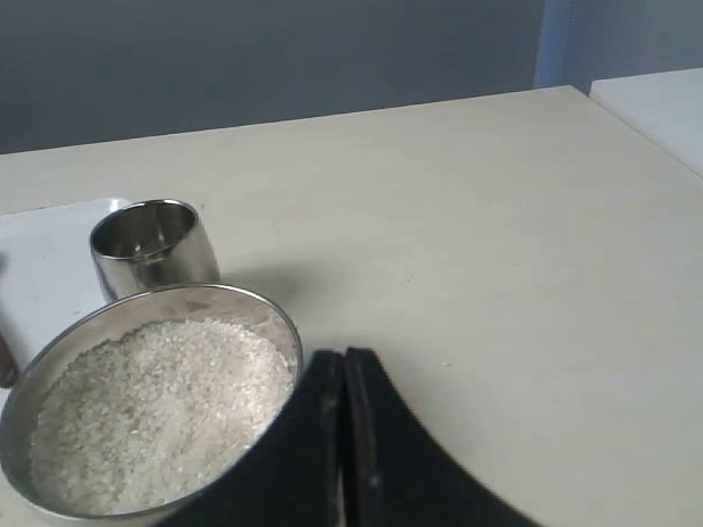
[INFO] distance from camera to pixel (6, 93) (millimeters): 745
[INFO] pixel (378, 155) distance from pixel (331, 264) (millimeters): 179
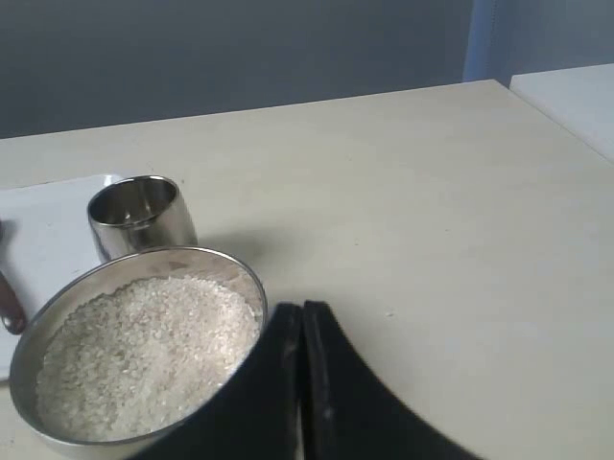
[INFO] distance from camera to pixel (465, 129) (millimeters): 554
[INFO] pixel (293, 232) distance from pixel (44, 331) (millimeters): 210
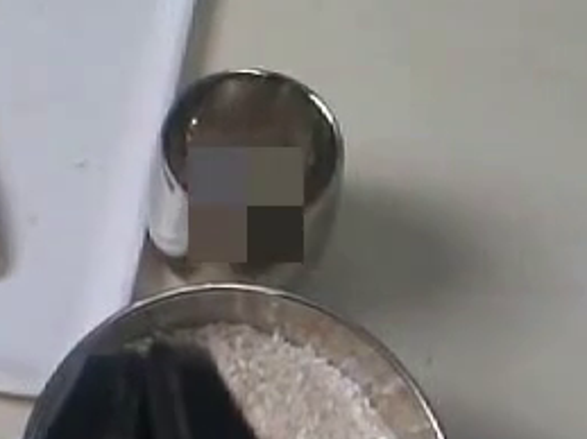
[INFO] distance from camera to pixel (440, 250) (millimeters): 472
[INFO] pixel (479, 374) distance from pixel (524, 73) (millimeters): 150
